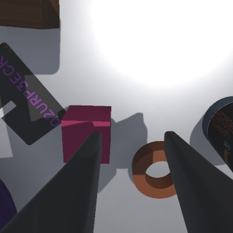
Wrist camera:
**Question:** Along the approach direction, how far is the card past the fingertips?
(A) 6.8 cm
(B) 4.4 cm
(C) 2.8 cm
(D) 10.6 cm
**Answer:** A

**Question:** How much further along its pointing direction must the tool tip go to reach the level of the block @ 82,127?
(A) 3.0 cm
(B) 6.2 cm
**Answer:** A

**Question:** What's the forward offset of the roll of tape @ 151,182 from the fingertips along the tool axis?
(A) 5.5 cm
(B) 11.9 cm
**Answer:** A

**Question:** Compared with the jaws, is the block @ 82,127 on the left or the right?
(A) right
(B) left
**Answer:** B

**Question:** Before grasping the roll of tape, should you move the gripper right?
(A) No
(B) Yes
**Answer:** B

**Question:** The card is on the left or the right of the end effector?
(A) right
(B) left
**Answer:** B

